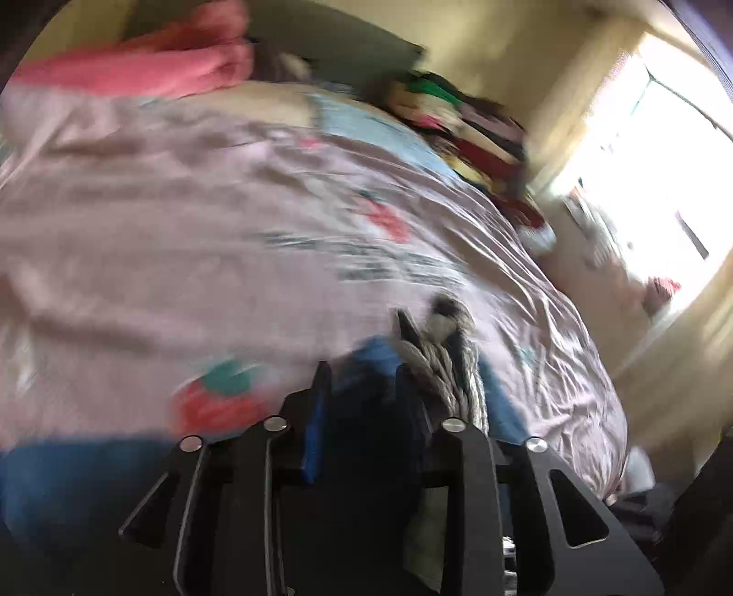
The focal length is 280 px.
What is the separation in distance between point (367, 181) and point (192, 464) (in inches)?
16.13

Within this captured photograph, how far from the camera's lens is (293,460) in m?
0.065

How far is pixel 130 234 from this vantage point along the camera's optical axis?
0.157 meters

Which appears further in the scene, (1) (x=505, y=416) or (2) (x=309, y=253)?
(2) (x=309, y=253)

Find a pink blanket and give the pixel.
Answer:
(151, 69)

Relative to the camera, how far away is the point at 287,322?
0.185m

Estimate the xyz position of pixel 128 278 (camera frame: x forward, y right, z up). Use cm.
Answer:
(14.0, -15.8, 1.6)

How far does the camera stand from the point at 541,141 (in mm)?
1402

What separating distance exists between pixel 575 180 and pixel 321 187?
1973 millimetres

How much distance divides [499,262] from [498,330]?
15.2 cm

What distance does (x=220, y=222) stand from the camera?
0.210 m

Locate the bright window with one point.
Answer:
(664, 161)

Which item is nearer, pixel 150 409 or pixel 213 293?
pixel 150 409

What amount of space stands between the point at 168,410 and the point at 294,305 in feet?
0.368

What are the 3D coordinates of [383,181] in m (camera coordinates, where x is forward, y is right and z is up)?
(0.429, 0.032, 0.197)

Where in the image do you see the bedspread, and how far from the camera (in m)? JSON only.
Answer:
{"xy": [183, 229], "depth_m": 0.186}

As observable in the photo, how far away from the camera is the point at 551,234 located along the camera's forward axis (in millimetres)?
1360

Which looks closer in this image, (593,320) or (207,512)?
(207,512)

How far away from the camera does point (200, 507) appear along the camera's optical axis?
1.80 inches

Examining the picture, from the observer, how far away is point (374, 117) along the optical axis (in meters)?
1.135
